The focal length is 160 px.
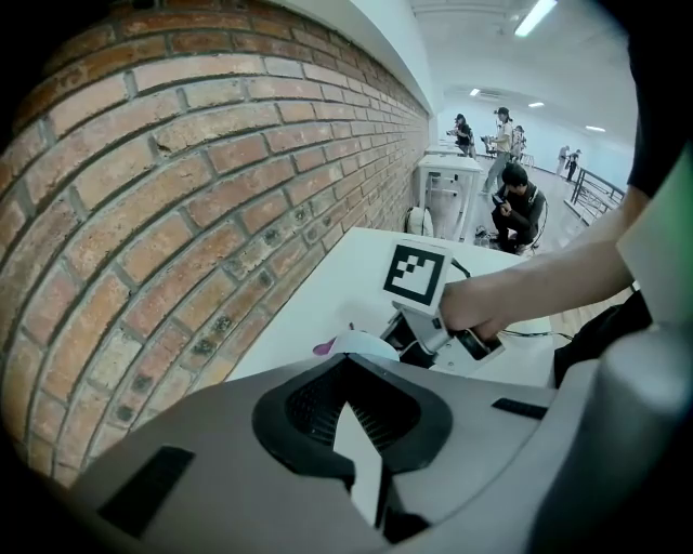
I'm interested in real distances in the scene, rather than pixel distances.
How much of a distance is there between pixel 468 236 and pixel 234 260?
95.99 inches

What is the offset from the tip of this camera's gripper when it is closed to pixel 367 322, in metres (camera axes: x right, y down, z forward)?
(0.038, 0.047, 0.229)

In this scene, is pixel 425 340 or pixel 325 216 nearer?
pixel 425 340

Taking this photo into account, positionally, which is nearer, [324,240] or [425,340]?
[425,340]

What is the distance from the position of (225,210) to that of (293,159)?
196mm

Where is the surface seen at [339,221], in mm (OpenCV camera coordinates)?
(-22, -182, 531)

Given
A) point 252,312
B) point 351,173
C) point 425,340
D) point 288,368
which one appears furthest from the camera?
point 351,173

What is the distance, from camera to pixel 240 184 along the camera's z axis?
236 mm

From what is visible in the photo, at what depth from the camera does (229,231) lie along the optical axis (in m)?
0.241

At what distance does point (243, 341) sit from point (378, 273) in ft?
1.182

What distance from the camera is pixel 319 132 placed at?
352 mm

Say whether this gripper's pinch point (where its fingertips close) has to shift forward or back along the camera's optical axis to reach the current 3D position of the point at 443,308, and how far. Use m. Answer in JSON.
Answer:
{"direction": "forward", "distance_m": 0.042}

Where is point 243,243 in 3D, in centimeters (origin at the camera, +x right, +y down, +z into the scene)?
(-18.8, -5.8, 26.9)

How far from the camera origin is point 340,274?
17.51 inches

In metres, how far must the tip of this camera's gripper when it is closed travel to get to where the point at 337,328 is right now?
0.236

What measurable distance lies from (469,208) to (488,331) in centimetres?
216.6

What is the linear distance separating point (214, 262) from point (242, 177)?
0.504 ft

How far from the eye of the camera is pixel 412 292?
15.3 cm

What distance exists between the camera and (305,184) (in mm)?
366

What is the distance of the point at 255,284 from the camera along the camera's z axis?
12.18 inches

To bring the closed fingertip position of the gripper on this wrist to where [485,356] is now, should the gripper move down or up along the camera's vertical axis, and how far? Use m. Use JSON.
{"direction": "down", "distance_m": 0.031}

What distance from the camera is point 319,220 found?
44.5 centimetres

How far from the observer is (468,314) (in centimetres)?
13.9

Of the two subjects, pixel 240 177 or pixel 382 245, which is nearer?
pixel 240 177

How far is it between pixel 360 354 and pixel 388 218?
102.3 centimetres

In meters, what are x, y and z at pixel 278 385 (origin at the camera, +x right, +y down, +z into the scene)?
(-0.030, 0.049, 0.061)

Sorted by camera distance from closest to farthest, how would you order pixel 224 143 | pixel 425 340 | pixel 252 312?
1. pixel 425 340
2. pixel 224 143
3. pixel 252 312
